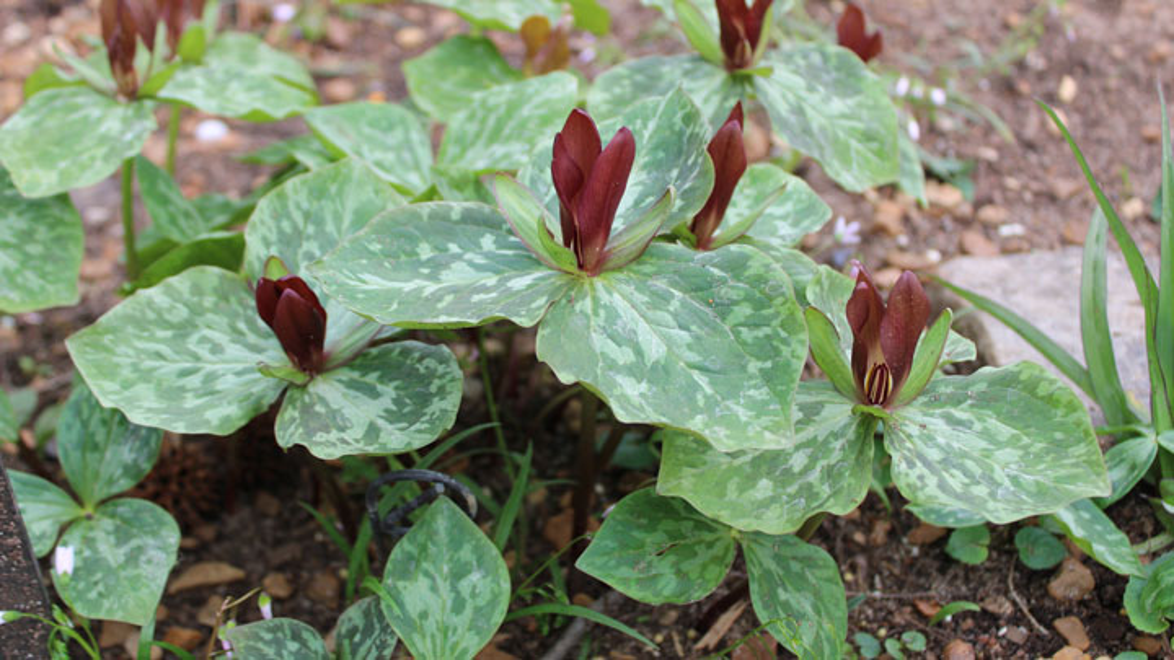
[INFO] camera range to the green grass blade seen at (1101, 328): 69.0 centimetres
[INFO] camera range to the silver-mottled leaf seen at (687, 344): 56.7 centimetres
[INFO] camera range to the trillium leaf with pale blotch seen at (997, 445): 57.4 centimetres
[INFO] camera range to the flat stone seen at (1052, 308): 80.1 centimetres
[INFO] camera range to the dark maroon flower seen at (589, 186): 57.1 centimetres
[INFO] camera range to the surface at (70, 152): 70.1 centimetres
